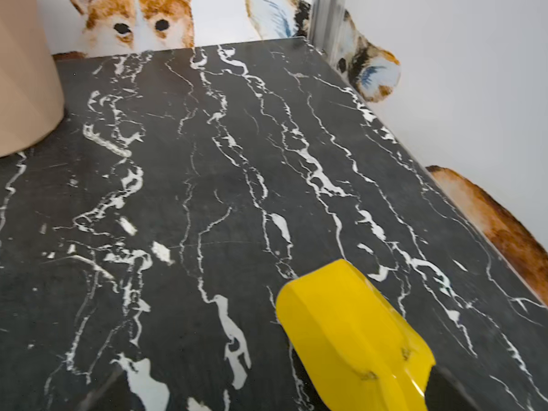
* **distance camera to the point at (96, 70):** 35.1 centimetres
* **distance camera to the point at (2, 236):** 21.6 centimetres
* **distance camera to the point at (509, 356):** 18.7 centimetres
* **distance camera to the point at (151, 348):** 17.8 centimetres
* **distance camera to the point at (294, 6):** 43.4 centimetres
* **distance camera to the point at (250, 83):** 35.7 centimetres
